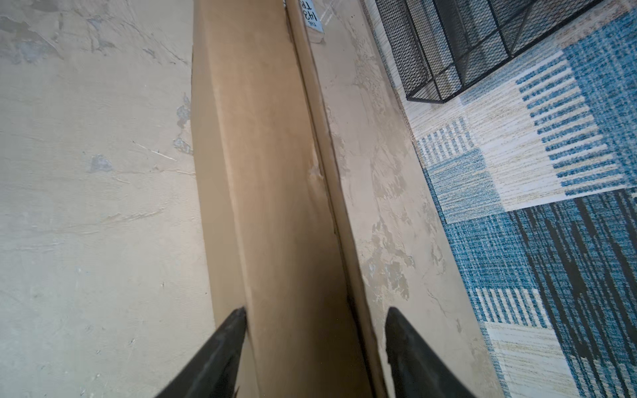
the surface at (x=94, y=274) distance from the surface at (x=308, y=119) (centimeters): 21.1
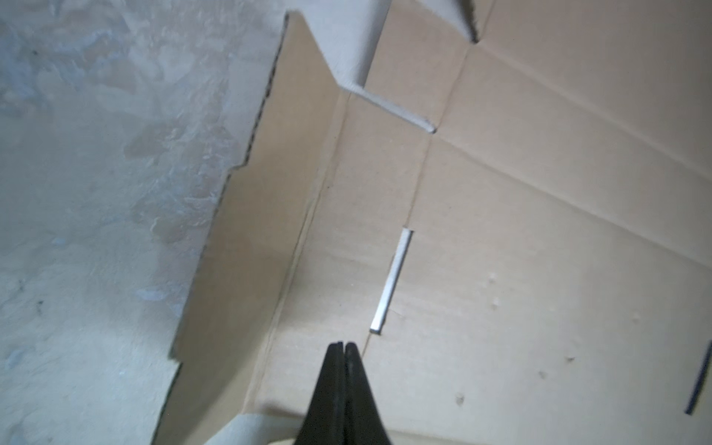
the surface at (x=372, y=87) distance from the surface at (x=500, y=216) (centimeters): 10.2
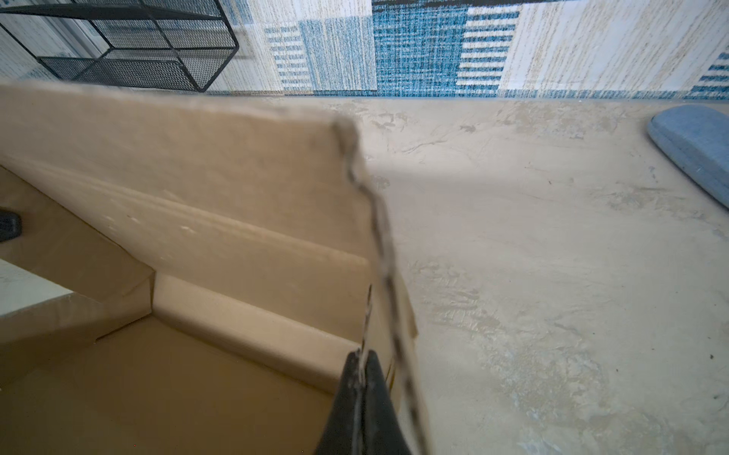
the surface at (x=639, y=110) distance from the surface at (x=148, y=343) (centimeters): 64.5
